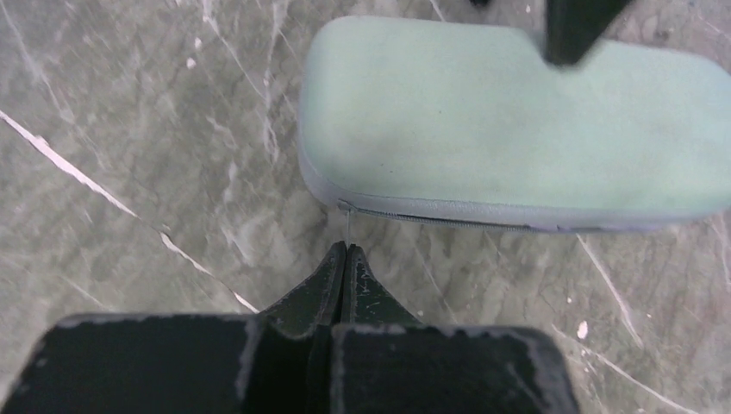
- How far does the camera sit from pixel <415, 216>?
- 0.135 m.
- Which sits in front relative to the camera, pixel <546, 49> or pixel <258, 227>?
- Looks like pixel <546, 49>.
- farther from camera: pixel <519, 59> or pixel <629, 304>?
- I think pixel <629, 304>.
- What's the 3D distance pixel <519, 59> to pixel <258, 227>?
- Around 0.125 m.
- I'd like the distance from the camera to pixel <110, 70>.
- The depth is 0.168 m.
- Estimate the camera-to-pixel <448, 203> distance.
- About 0.127 m from the camera.
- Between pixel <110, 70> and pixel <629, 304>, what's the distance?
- Roughly 0.273 m in a straight line.
